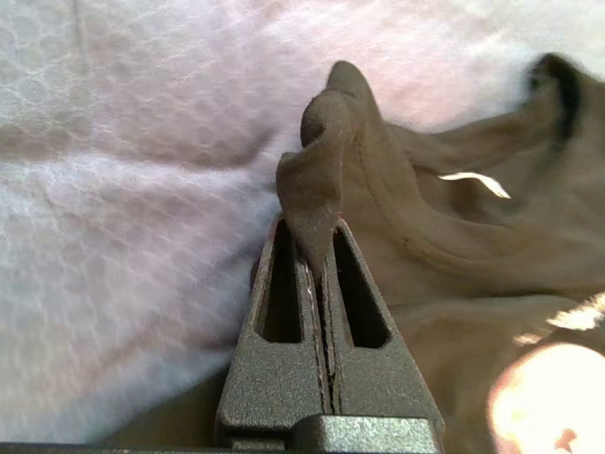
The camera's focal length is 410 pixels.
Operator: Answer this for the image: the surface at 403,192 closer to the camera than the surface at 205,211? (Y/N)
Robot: N
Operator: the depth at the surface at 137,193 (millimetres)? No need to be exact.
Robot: 121 mm
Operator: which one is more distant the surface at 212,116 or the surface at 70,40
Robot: The surface at 212,116
